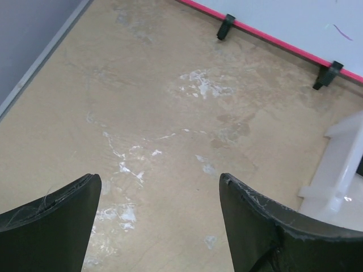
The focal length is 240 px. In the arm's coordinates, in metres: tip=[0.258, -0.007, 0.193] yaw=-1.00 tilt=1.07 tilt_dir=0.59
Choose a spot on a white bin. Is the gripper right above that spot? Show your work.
White bin: at (355, 147)
Where the gripper would land: (169, 188)
Error right in the picture: about 0.194 m
Error up in the picture: about 0.039 m
Picture right, in the arm's axes = (cos(yaw), sin(yaw)) = (cos(-1.00), sin(-1.00)) = (0.540, -0.841)
Picture up, in the arm's axes = (-sin(yaw), cos(yaw)) = (0.841, 0.540)
Move = error right * picture right + error up * picture up = 0.194 * (0.540, -0.841) + 0.039 * (0.841, 0.540) = (0.138, -0.142) m
New position = tip + move = (0.258, -0.007) + (0.138, -0.142) = (0.396, -0.149) m
Length of the move = sqrt(0.138^2 + (-0.142)^2) = 0.198 m
Lined up (within 0.02 m)? 0.198 >= 0.02, so no
